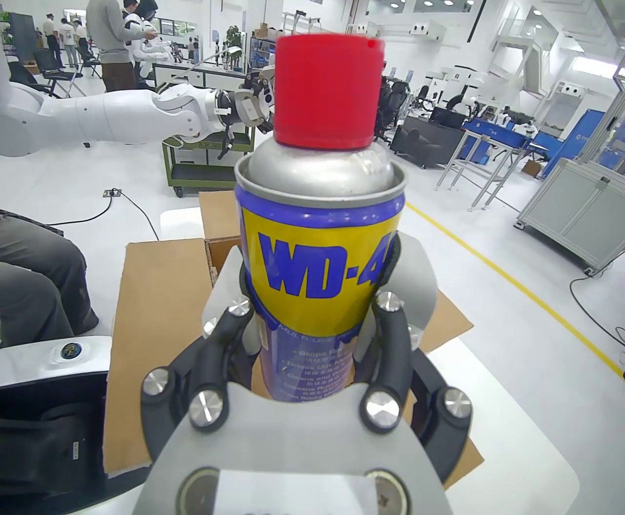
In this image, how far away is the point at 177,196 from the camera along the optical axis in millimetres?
1812

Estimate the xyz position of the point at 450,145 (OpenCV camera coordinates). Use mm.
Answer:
(2344, -1716, 3587)

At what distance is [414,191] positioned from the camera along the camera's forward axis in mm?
3027

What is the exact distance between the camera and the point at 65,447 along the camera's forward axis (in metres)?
0.499

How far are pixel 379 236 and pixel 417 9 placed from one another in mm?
7629

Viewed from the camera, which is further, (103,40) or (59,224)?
(103,40)

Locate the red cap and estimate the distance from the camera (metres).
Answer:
(324, 93), 0.063 metres

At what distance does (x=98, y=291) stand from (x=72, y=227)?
1.951 ft

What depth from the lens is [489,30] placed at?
13.340ft

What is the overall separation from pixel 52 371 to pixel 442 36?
24.514 feet

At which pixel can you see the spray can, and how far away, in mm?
[318, 220], 68 mm

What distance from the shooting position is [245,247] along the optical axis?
8.9cm

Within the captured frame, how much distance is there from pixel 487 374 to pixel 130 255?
2.358 feet

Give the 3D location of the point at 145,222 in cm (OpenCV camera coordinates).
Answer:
(-105.7, -20.0, 152.2)

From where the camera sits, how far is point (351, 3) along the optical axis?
16.451ft

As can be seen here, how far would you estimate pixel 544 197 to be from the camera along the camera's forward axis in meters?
2.446

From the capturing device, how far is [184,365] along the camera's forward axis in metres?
0.077

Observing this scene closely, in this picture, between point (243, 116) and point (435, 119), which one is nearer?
point (243, 116)

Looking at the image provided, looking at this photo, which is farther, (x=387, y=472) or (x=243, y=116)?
(x=243, y=116)
